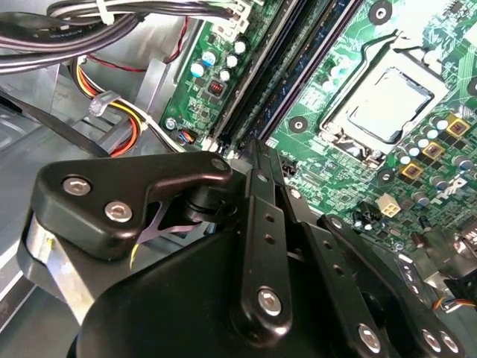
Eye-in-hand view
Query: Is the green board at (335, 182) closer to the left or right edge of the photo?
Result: right
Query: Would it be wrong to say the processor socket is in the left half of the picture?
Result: yes
